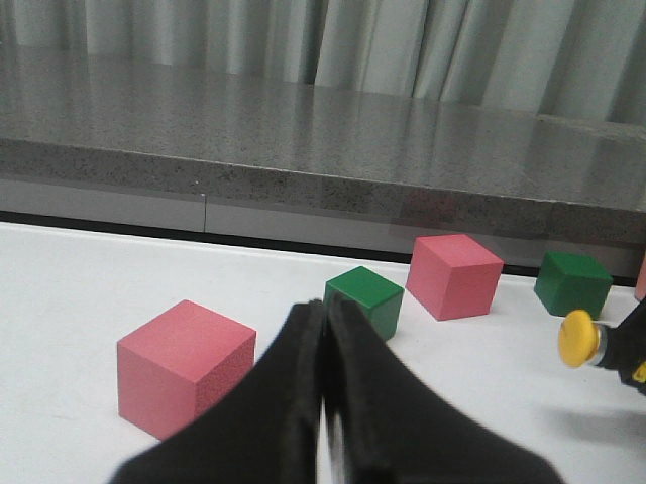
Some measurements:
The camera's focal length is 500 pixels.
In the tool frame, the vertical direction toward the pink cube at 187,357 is down.
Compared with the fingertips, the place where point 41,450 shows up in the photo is lower.
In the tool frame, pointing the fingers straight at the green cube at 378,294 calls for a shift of 5 cm right and 13 cm down.
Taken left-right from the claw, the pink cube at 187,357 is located 8 cm left.
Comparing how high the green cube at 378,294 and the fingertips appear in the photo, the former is higher.
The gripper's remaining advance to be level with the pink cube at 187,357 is 15 cm.
